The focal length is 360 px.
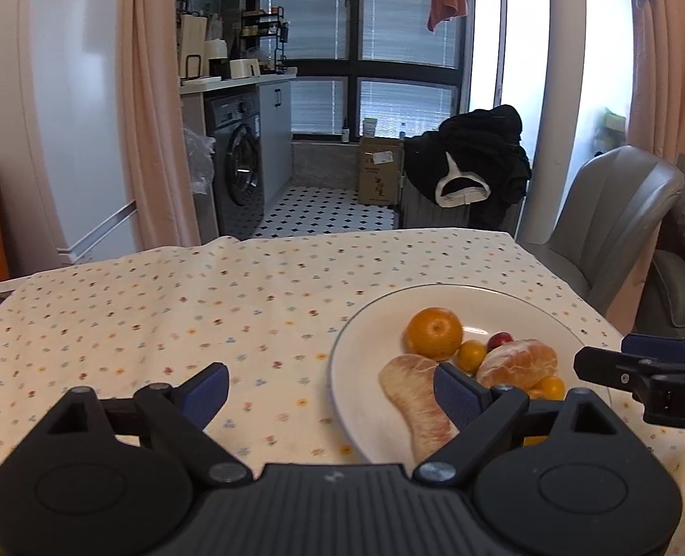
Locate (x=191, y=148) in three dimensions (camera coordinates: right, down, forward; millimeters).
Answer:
(-575, -499, 1227)

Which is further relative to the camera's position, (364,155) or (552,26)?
(364,155)

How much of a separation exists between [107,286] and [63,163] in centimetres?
59.0

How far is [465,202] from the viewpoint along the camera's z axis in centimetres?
108.7

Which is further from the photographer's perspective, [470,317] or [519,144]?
[519,144]

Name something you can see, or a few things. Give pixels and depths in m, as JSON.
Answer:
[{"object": "white plate", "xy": [361, 346], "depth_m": 0.253}, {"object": "pale pomelo segment", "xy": [416, 394], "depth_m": 0.225}, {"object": "grey chair", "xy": [616, 211], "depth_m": 0.811}]

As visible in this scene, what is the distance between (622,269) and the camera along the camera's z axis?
0.723 meters

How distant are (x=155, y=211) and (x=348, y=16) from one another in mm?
2112

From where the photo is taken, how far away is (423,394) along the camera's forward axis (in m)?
0.223

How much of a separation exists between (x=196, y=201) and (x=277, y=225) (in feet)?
2.612

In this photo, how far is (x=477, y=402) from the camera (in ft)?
0.329

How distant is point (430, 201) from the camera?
3.725 ft

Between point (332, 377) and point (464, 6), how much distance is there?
2015mm

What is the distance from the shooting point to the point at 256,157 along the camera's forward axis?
1915 millimetres

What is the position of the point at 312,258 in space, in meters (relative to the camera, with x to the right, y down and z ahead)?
(-0.034, -0.022, 0.408)

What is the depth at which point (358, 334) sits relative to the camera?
25.6 centimetres

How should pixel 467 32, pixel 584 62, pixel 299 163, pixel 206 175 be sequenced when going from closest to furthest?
pixel 584 62 < pixel 206 175 < pixel 467 32 < pixel 299 163

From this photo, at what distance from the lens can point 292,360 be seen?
27.5 cm
